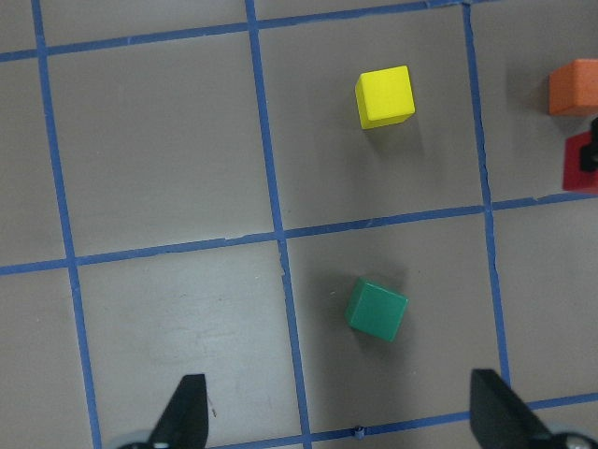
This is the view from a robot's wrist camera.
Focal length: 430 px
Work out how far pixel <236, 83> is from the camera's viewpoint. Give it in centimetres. 48.9
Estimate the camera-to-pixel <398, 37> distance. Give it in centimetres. 49.1
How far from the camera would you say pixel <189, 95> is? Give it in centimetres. 48.8
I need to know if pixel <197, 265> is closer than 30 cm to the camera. no
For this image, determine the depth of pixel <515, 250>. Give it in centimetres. 50.1
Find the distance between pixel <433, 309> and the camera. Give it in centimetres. 50.1
